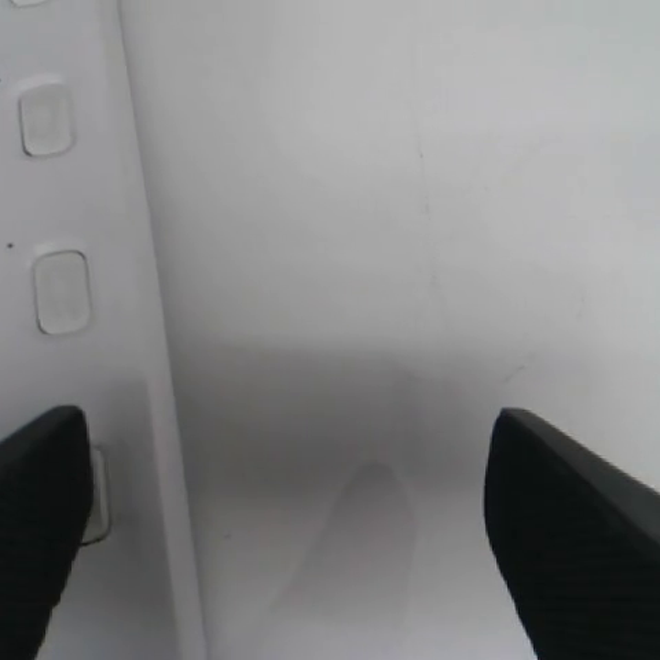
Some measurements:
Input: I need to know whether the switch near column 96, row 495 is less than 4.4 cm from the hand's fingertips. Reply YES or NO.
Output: YES
